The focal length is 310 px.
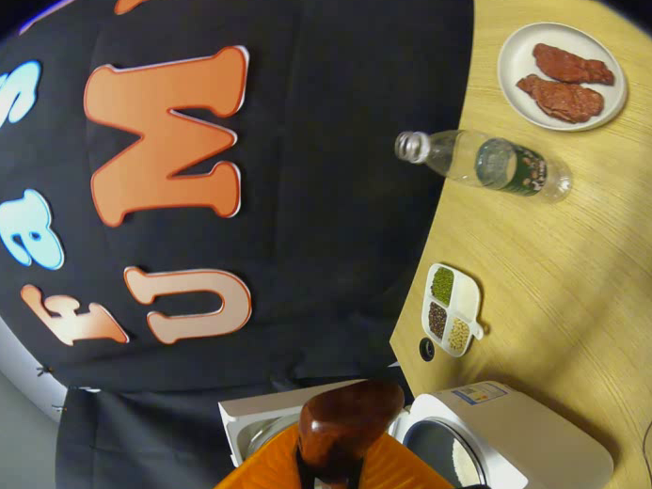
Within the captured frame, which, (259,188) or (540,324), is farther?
(259,188)

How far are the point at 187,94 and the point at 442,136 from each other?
1.395ft

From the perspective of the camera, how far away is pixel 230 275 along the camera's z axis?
26.82 inches

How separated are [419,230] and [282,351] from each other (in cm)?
63.8

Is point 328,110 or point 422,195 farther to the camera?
point 422,195

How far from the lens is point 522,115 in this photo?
31.1 centimetres

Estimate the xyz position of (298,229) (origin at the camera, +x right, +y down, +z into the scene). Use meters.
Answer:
(-0.059, -0.037, 0.652)

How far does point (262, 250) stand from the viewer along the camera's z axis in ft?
2.170

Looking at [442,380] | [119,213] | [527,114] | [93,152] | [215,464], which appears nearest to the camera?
[527,114]

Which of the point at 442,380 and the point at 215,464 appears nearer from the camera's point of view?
the point at 442,380

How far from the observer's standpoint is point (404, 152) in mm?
268

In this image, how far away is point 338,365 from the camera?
1.084 metres

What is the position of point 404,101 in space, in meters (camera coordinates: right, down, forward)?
(0.148, -0.321, 0.510)

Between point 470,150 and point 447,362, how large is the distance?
519 millimetres

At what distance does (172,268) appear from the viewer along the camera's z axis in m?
0.628

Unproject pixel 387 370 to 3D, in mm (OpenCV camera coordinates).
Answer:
(263, 595, 1149)

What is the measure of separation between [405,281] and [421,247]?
13.7cm

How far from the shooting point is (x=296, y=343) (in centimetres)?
95.0

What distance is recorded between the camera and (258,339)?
0.885m

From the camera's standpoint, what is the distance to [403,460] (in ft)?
0.264

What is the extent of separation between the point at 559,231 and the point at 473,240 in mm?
196

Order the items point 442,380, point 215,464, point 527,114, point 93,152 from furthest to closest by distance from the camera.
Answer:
point 215,464 → point 442,380 → point 93,152 → point 527,114

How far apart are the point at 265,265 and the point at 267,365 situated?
531mm
